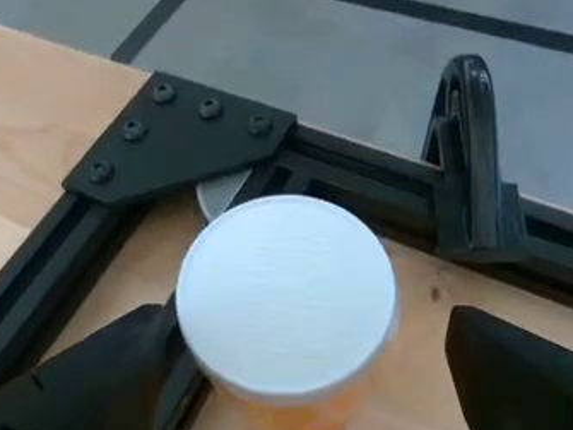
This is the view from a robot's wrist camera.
[INFO] camera range to the spot at pixel column 91, row 391 (cm): 7
[INFO] the spot at pixel column 72, row 261 rearward offset from the white cap at pixel column 286, row 293 (cm): 6
[INFO] range to the spot at pixel column 325, row 393 (cm): 10
[INFO] the spot at pixel column 327, row 312 camera range (cm): 11
[INFO] the spot at pixel column 548, row 107 depth from viewpoint (cm): 139
[INFO] camera-nearest of the spot at pixel column 520, row 213 and the spot at pixel column 532, row 343: spot at pixel column 532, row 343
[INFO] the spot at pixel column 72, row 261 → the white cap at pixel column 286, row 293 length (cm): 9
